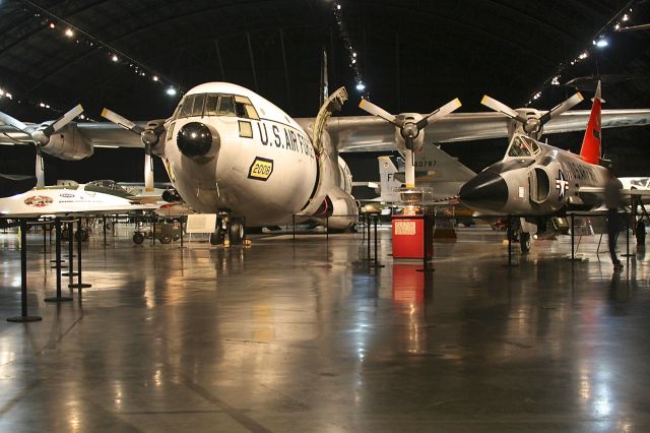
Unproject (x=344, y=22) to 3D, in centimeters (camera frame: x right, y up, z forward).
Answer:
(135, 1323, 4509)

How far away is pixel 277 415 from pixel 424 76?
2007 inches

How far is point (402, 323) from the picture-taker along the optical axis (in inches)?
255

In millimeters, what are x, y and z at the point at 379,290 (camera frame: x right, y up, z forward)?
(751, -1017, 9109)

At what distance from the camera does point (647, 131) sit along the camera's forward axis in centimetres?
4628

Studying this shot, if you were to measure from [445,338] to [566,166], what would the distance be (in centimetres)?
1224

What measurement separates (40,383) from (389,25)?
4462 centimetres

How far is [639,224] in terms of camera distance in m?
21.6

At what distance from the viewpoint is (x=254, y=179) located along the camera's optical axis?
16.2m

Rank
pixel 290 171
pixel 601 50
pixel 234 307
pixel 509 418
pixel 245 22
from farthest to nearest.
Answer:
pixel 245 22
pixel 601 50
pixel 290 171
pixel 234 307
pixel 509 418

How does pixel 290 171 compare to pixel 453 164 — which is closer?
pixel 290 171

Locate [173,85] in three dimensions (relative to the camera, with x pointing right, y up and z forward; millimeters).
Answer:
(-11104, 9544, 48219)

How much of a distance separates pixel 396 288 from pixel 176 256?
26.9 feet

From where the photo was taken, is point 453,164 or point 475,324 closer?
point 475,324

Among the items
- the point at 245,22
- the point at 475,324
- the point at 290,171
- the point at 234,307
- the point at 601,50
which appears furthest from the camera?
the point at 245,22

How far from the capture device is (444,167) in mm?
30734

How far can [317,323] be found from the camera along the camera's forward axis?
649cm

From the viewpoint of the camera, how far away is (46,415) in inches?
143

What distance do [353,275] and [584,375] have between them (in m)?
6.73

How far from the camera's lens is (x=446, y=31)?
44625 mm

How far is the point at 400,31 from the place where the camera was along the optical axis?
1853 inches

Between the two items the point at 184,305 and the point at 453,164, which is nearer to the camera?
the point at 184,305

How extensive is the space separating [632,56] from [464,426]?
3614 cm
